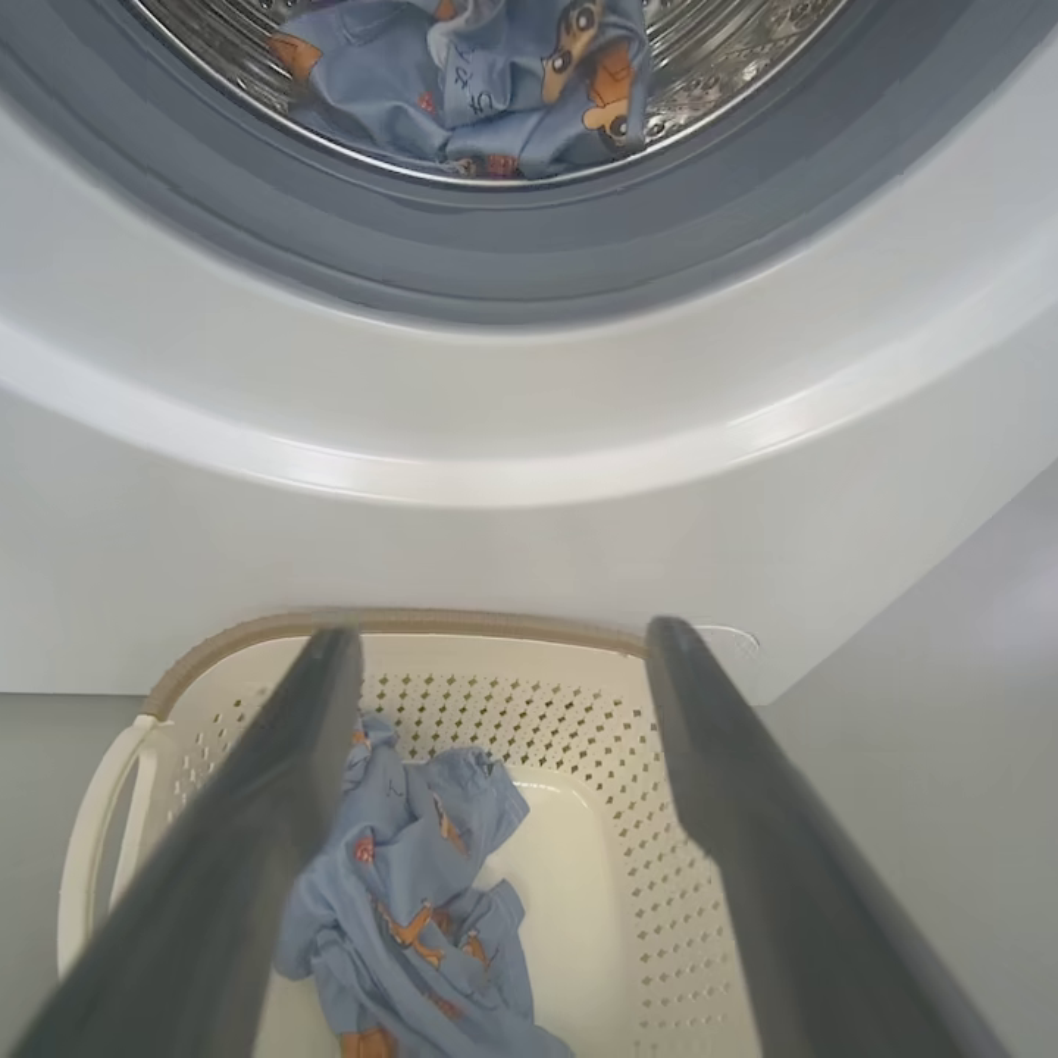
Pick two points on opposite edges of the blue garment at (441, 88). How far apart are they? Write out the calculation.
True span: about 12.4 cm
Opposite edges: (306, 88), (644, 88)
Span in pixels = 644 - 306 = 338 px
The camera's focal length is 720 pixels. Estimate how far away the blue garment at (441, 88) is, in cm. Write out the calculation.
Distance = focal length * true span / span in pixels = 720 * 12.4 / 338 = 26.4 cm
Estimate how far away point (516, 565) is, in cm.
33.2
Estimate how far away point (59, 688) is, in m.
0.37
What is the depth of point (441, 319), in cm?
24.5
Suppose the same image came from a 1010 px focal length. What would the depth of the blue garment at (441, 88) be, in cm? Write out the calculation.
Distance = focal length * true span / span in pixels = 1010 * 12.4 / 338 = 37.1 cm
